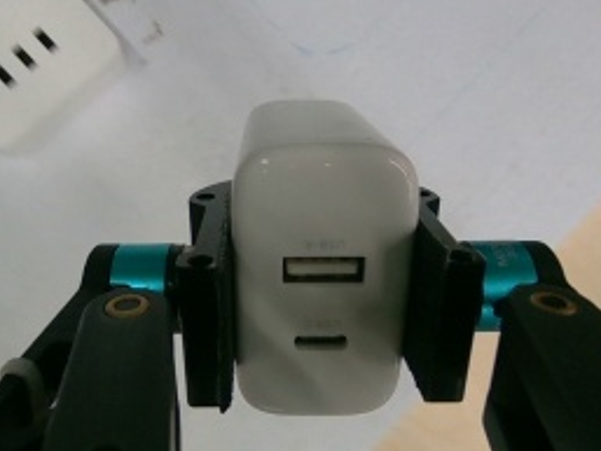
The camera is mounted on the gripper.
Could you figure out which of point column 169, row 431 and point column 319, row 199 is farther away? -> point column 319, row 199
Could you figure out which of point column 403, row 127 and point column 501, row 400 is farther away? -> point column 403, row 127
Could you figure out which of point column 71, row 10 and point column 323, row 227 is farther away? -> point column 71, row 10
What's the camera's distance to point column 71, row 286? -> 0.280 m
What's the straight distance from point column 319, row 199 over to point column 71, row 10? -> 0.233 m
